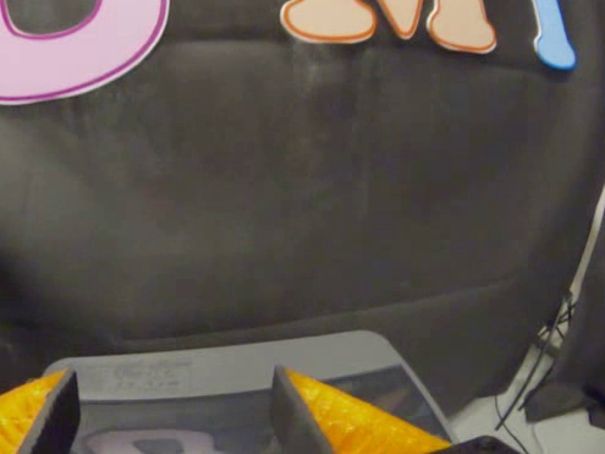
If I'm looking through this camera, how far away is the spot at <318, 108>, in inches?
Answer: Roughly 12.4 inches
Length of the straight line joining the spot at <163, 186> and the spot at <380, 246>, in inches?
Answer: Roughly 8.5 inches
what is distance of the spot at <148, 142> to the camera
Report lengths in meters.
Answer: Roughly 0.282 meters
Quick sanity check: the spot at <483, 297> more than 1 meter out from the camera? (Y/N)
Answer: N
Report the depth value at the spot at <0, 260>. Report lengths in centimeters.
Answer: Roughly 27.9 centimeters
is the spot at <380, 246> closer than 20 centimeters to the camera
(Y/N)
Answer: N
